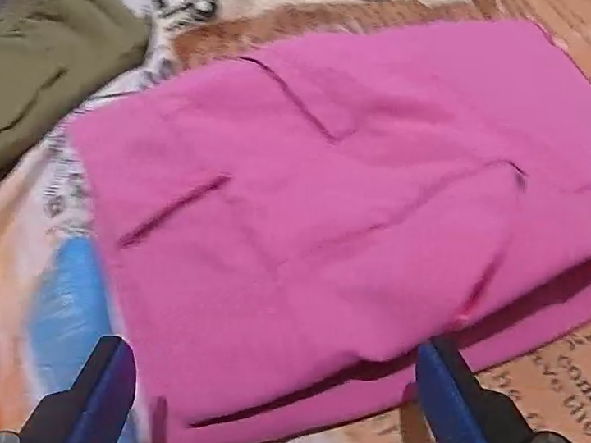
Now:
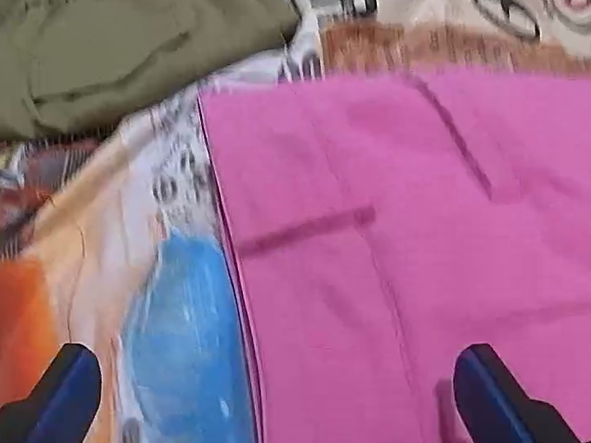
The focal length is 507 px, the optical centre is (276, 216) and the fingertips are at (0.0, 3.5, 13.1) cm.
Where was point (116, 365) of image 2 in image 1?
[23, 355]
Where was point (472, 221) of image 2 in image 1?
[317, 162]
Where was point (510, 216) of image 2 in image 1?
[352, 150]
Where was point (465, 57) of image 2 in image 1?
[312, 30]
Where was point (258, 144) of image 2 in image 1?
[120, 149]
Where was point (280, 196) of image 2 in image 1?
[144, 187]
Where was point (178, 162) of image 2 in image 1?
[66, 180]
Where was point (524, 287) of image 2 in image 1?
[375, 204]
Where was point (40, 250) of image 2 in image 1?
out of view
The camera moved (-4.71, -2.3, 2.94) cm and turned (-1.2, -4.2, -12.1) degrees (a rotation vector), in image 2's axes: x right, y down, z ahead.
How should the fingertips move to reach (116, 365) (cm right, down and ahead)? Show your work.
Same point in image 1: (23, 355)
Lens distortion: large, but it mostly cancels out here
Corrected for the turn = (23, 355) rotated by (1.2, 4.2, 12.1) degrees = (47, 289)
Parallax in y = 289 - 365 = -76 px
Pixels from centre = 289 - 216 = 73 px
Depth = (focal length * move down - pixels from centre * move ahead) / parallax = (507 * (-2.3) - 73 * 2.94) / (-76) = (-1166.1 - 214.62) / (-76) = -1380.72 / (-76) = 18.2 cm
Right of the camera ≈ -6.2 cm
Down from the camera ≈ 5.7 cm
Offset = (right, down, depth) - fingertips = (-6.2, 5.7, 18.2) - (0.0, 3.5, 13.1) = (-6.2, 2.2, 5.1) cm
Between the fingers? no
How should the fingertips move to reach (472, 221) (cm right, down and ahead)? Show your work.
Same point in image 1: (317, 162)
Lens distortion: too large to triangulate
Depth ≈ 17.1 cm
Right of the camera ≈ 7.0 cm
Down from the camera ≈ 0.1 cm
Offset = (right, down, depth) - fingertips = (7.0, 0.1, 17.1) - (0.0, 3.5, 13.1) = (7.0, -3.4, 4.0) cm
Between the fingers? no
